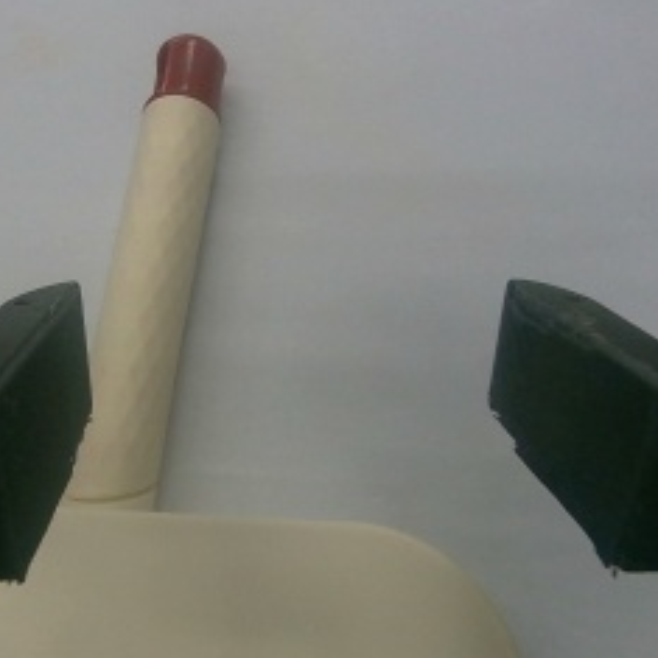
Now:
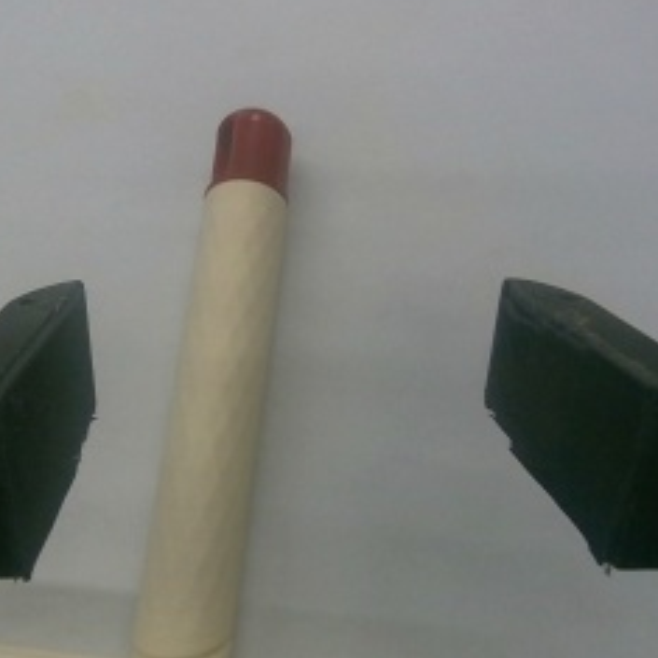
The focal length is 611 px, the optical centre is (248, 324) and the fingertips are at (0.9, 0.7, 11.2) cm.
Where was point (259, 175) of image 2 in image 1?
[194, 92]
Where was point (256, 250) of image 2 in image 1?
[187, 156]
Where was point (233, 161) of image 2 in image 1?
[170, 79]
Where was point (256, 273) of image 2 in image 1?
[188, 178]
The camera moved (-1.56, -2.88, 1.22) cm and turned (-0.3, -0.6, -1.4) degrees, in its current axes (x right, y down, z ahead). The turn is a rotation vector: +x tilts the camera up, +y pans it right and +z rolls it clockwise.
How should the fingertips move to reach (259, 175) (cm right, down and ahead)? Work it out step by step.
Match in image 1: (194, 92)
Lens distortion: small
Corrected for the turn = (194, 92) rotated by (0.3, 0.6, 1.4) degrees = (206, 87)
Disparity in y = 87 − 175 = -88 px
Pixels from centre = 87 − 324 = -237 px
Depth = (focal length × move down − pixels from centre × move ahead) ÷ disparity = (611 × (-2.88) − (-237) × 1.22) ÷ (-88) = (-1759.68 − (-289.14)) ÷ (-88) = -1470.54 ÷ (-88) = 16.7 cm
Right of the camera = (x − centre x) × depth ÷ focal length = (259 − 248) × 16.7 ÷ 611 = 0.3 cm
Down from the camera = (y − centre y) × depth ÷ focal length = (175 − 324) × 16.7 ÷ 611 = -4.1 cm
Offset = (right, down, depth) − fingertips = (0.3, -4.1, 16.7) − (0.9, 0.7, 11.2) = (-0.6, -4.8, 5.5) cm
Between the fingers? no
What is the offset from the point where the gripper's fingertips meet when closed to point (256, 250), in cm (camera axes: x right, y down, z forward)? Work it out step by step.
Match in image 1: (187, 156)
Lens distortion: small
Corrected for the turn = (187, 156) rotated by (0.3, 0.6, 1.4) degrees = (198, 151)
Disparity in y = 151 − 250 = -99 px
Pixels from centre = 151 − 324 = -173 px
Depth = (focal length × move down − pixels from centre × move ahead) ÷ disparity = (611 × (-2.88) − (-173) × 1.22) ÷ (-99) = (-1759.68 − (-211.06)) ÷ (-99) = -1548.62 ÷ (-99) = 15.6 cm
Right of the camera = (x − centre x) × depth ÷ focal length = (256 − 248) × 15.6 ÷ 611 = 0.2 cm
Down from the camera = (y − centre y) × depth ÷ focal length = (250 − 324) × 15.6 ÷ 611 = -1.9 cm
Offset = (right, down, depth) − fingertips = (0.2, -1.9, 15.6) − (0.9, 0.7, 11.2) = (-0.7, -2.6, 4.4) cm
Between the fingers? no
